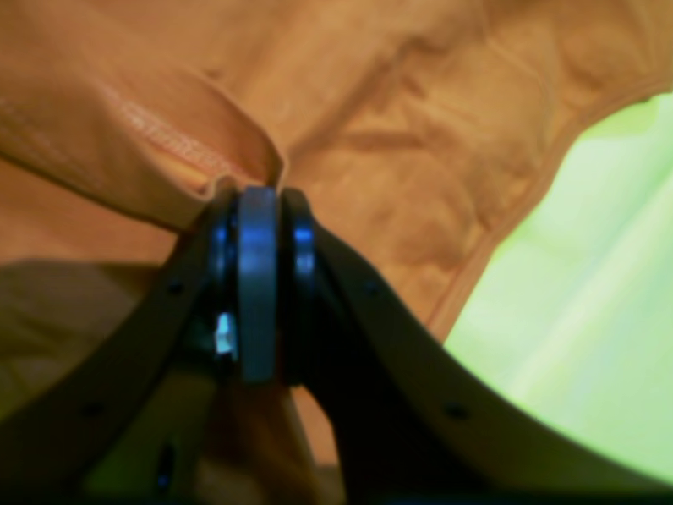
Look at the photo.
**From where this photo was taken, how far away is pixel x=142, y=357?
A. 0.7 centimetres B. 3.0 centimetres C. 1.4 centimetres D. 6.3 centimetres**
D.

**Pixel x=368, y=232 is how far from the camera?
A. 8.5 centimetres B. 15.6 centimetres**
B.

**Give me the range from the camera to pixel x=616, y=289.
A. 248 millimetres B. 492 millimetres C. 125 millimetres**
A.

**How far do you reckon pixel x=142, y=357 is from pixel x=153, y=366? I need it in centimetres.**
0.3 centimetres

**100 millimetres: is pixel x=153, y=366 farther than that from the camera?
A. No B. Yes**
A.

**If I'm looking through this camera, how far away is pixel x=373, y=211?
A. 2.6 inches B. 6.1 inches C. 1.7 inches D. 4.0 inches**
B.

